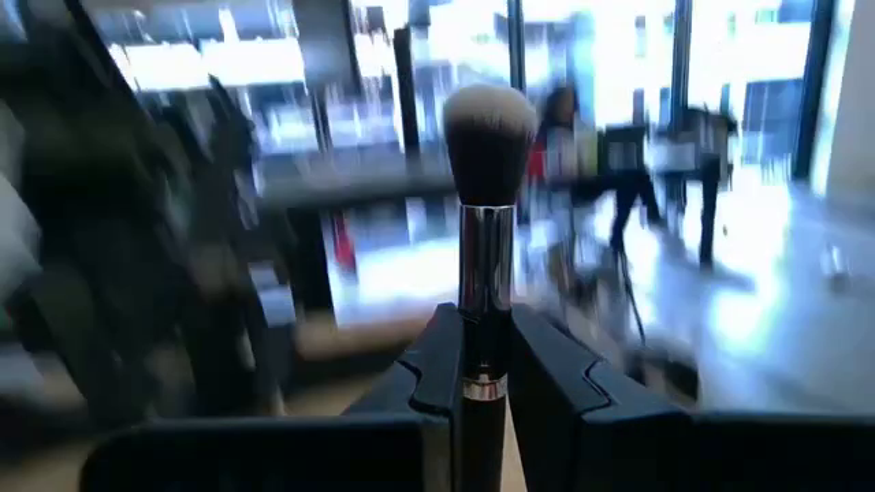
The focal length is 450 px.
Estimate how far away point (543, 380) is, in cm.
7.4
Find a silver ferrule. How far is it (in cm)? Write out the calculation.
Location: (487, 220)
Edge pixels: (485, 313), (486, 207)
Size in pixels = √((486 - 485)² + (313 - 207)²) = 106 px
Real size ≈ 2.3 cm
Depth = focal length · real size / size in pixels = 450 · 2.3 / 106 = 9.8 cm
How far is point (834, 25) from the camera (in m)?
3.74
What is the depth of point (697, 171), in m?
2.90
